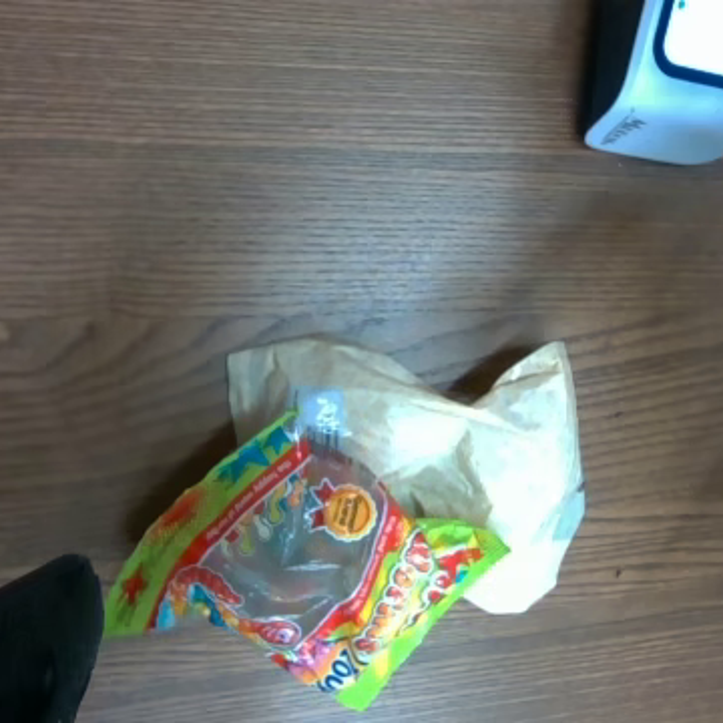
(1) how should u move the fingers to reach the white rounded plastic barcode scanner at pixel x=691, y=71 (side, height, depth)
(Unit: millimetres) Leave out the unit. Use signs: + is right and up and forward.
Solution: (+131, +60, +292)
